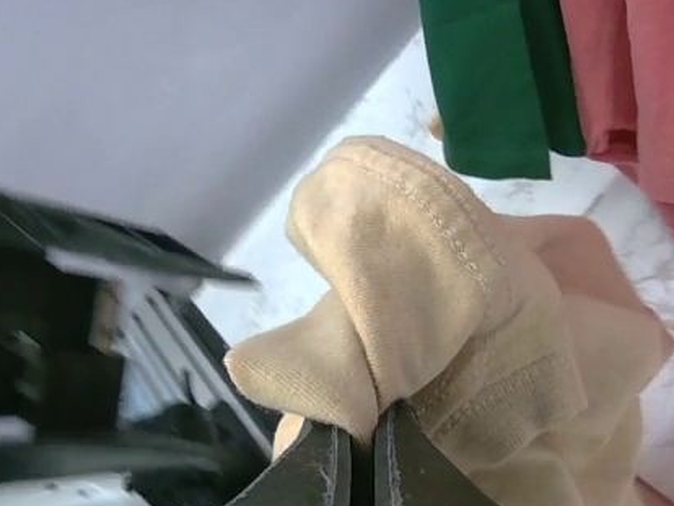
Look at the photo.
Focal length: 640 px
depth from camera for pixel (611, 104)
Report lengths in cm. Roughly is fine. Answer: About 39 cm from the camera.
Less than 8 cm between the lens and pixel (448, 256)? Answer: No
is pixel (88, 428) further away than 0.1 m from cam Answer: Yes
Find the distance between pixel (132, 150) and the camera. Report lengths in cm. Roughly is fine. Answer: It's roughly 74 cm from the lens.
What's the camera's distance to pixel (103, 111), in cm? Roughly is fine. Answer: 70 cm or so.
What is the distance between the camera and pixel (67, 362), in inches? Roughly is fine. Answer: It's about 12 in away.
